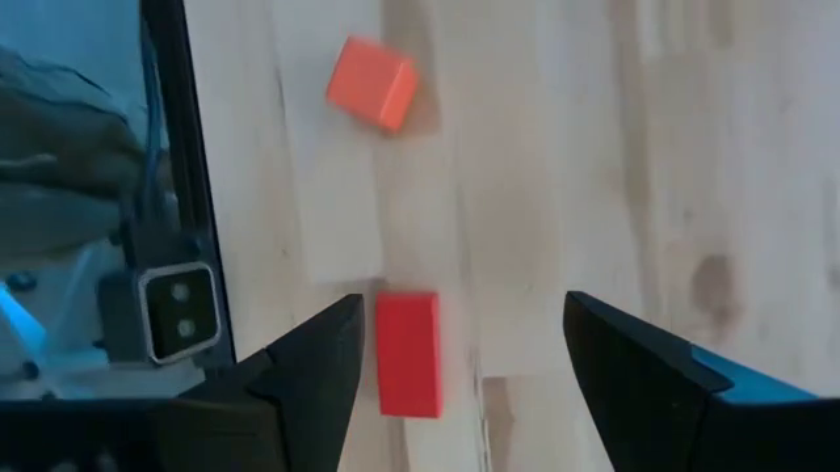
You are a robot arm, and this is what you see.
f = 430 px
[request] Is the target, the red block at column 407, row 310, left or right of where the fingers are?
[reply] The answer is left.
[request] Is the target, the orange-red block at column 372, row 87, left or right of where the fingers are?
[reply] The answer is left.
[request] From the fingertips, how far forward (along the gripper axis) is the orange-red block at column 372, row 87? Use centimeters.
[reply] Approximately 10.9 cm.
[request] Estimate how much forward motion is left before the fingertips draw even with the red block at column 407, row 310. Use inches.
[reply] Approximately 3.5 in.
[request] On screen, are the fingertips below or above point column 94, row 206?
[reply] The fingertips appear below point column 94, row 206 in the 2D image.
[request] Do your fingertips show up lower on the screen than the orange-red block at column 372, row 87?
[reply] Yes.
